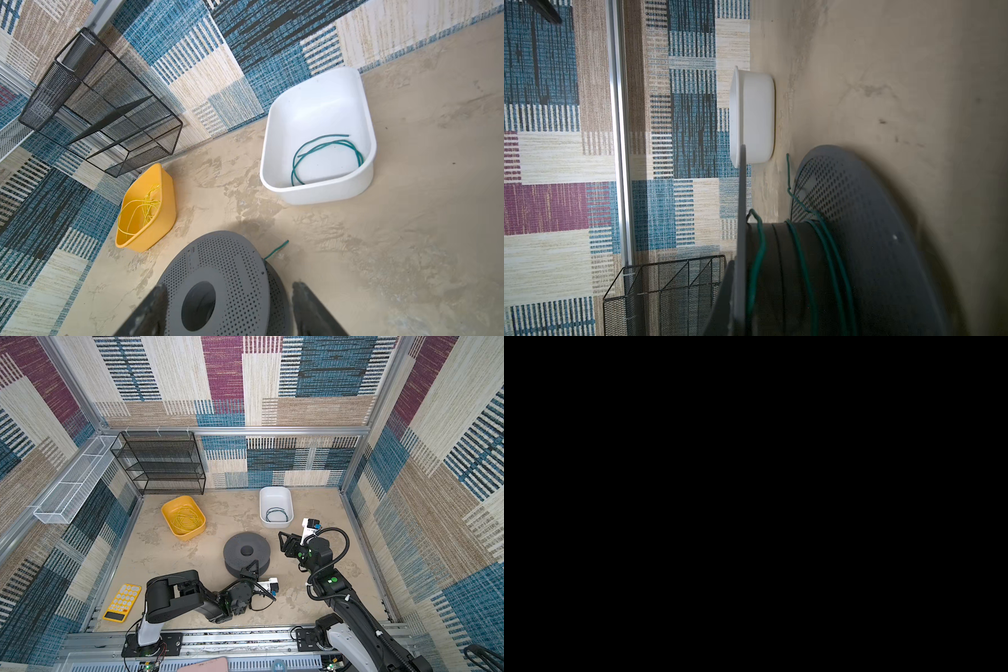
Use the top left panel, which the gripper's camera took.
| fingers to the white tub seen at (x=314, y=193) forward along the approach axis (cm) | 18.7 |
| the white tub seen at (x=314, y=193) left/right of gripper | right |
